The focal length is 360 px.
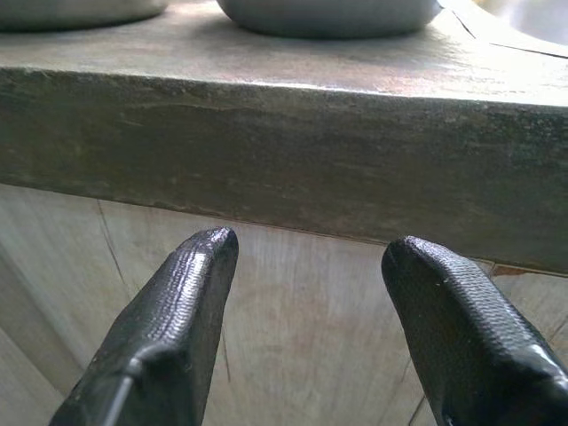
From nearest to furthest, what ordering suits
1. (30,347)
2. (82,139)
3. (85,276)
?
(82,139) < (85,276) < (30,347)

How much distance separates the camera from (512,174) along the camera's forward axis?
0.483 feet

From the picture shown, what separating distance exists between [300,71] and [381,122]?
0.152ft

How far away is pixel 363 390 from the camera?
0.338 metres

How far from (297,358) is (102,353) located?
0.295 metres

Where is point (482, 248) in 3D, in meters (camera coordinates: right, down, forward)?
(0.095, 0.017, 0.174)

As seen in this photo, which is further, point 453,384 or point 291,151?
point 291,151

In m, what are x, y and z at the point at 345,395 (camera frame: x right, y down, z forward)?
(0.058, 0.177, 0.353)

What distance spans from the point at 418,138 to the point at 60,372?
0.539 meters

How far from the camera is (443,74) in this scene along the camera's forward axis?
0.534ft

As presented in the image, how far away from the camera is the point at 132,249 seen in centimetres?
28.7

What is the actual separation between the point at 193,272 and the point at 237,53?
6.15 inches

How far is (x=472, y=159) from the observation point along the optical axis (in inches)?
5.81

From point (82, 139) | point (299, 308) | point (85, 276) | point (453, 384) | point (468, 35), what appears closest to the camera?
point (453, 384)

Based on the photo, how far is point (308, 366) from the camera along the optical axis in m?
0.334

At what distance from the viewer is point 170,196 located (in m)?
0.203

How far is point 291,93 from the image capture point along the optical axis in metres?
0.151

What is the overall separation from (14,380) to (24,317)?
0.267 ft

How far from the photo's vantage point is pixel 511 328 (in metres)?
0.061

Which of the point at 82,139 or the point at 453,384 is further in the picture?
the point at 82,139

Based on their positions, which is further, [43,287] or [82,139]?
[43,287]

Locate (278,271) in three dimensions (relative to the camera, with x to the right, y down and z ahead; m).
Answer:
(-0.006, 0.041, 0.258)

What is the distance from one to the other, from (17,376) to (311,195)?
0.453 metres
